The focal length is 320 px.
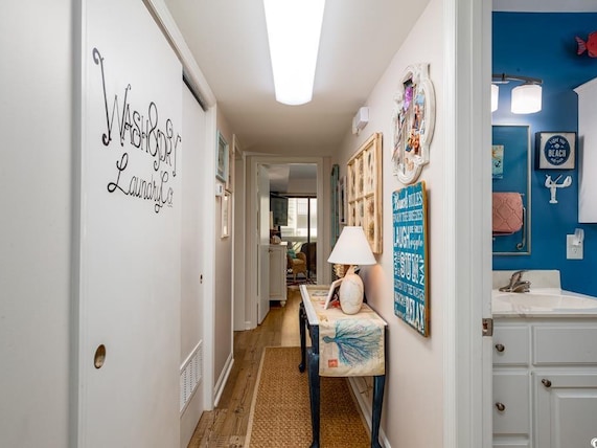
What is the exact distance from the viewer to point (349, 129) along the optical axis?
3.11 metres

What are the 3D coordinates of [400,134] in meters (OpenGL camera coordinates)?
(0.52, 0.46, -1.65)

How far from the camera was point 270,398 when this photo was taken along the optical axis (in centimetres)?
247

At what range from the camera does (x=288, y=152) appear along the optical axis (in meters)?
4.17

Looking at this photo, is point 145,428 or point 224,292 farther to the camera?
point 224,292

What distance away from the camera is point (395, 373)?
1753 mm

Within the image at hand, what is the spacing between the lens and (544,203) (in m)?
1.94

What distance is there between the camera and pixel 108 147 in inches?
37.5

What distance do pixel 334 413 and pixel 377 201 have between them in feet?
4.97

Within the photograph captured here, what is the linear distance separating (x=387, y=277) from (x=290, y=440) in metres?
1.15

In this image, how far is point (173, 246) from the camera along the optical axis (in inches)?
58.8

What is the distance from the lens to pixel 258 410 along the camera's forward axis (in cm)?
230

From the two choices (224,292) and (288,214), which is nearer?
(224,292)

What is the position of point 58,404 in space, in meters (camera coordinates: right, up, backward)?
(-0.57, -0.43, -0.77)

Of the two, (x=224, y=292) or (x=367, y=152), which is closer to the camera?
(x=367, y=152)

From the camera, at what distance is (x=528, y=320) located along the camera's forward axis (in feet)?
4.57

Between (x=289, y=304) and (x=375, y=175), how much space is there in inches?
160

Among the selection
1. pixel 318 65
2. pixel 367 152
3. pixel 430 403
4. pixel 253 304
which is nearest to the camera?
pixel 430 403

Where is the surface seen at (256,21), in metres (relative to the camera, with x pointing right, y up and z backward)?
(-0.19, 0.92, -1.48)

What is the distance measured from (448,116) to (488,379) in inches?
36.1

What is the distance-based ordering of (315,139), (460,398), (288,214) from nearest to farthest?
(460,398), (315,139), (288,214)

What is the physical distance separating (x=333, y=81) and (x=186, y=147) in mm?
1019

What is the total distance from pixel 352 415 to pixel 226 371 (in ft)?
3.87
